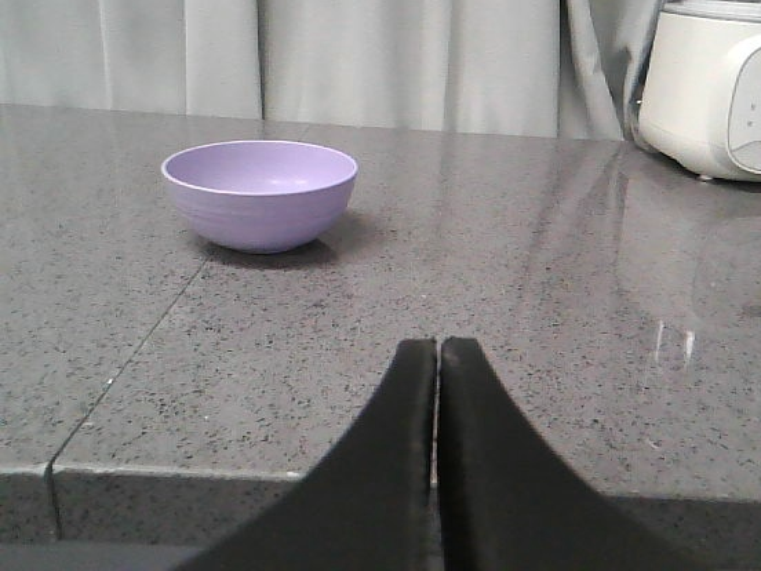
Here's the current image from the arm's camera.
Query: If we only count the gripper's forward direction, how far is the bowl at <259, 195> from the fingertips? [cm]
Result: 30.4 cm
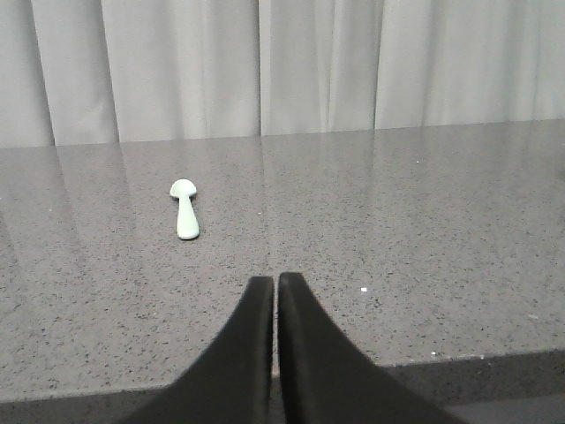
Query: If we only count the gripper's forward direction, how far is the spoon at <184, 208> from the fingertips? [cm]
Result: 34.7 cm
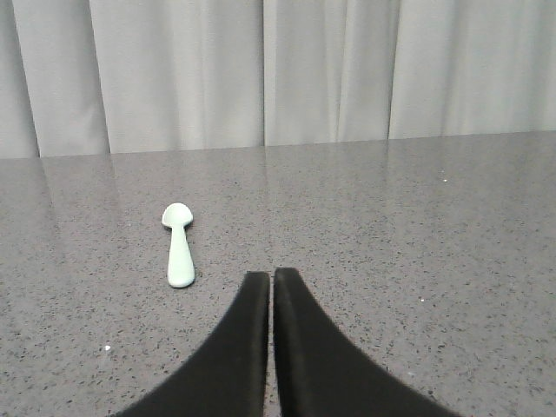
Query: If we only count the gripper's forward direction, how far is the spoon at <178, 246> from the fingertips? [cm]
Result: 25.1 cm
